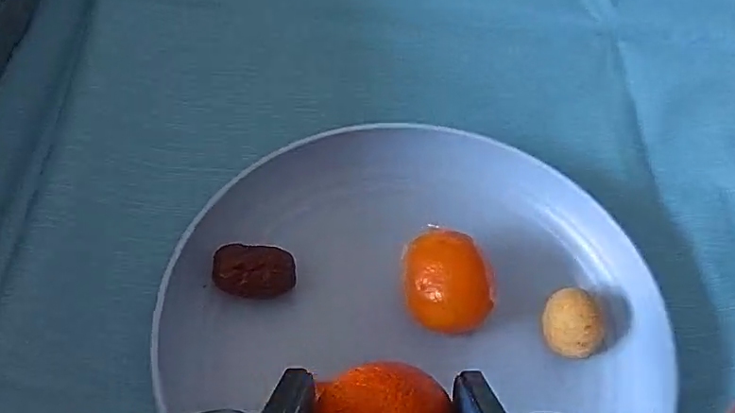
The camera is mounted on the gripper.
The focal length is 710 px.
Question: Between the yellowish fruit @ (573, 325) and the dark date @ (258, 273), which has the larger pixel column number, counting from the image's left edge: the dark date or the yellowish fruit @ (573, 325)?
Answer: the yellowish fruit

Question: Numbering them 1 and 2 from the right in this photo, which gets number 1, the dark date or the yellowish fruit @ (573, 325)?
Answer: the yellowish fruit

